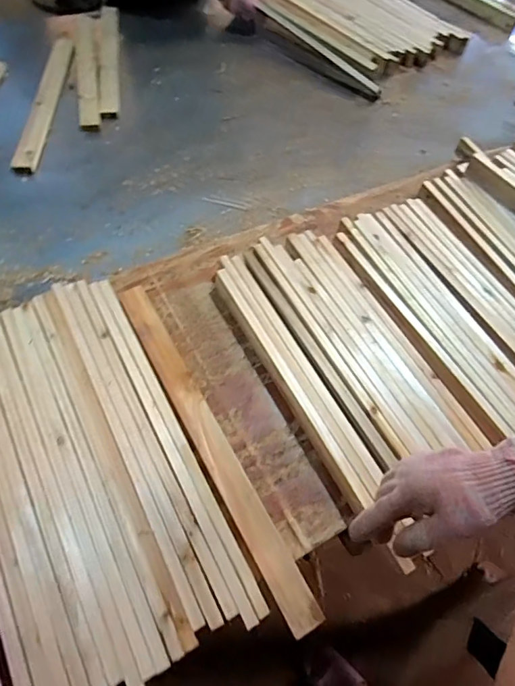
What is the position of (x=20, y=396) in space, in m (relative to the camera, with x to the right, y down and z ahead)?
(-0.299, 0.067, 0.578)

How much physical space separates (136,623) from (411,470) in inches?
12.57

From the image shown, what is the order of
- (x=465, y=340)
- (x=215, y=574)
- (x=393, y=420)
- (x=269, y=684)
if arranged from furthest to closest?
(x=269, y=684) → (x=465, y=340) → (x=393, y=420) → (x=215, y=574)

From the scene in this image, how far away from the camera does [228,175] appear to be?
3.006ft

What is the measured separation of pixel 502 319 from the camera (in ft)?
2.324

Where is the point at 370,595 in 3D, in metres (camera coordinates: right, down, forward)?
(0.279, 0.627, 1.132)

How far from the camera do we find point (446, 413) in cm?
61.4

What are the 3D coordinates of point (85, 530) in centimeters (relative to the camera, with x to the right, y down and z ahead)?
(-19.0, 20.7, 50.5)

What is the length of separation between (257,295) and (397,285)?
22.8cm

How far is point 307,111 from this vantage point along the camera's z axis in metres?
1.090

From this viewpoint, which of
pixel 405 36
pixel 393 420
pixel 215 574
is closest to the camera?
pixel 215 574

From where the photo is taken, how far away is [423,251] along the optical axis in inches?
30.46

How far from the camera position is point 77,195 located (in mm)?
854

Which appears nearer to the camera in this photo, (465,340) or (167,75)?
(465,340)

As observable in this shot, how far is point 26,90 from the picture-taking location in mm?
1074

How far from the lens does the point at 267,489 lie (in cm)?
58.9

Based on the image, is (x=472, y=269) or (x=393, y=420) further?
(x=472, y=269)

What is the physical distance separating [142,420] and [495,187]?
750 mm

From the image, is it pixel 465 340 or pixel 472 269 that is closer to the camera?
pixel 465 340

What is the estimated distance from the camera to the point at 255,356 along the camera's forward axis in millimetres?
687

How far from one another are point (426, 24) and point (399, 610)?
1557mm

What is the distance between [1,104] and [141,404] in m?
0.837

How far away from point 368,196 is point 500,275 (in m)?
0.288
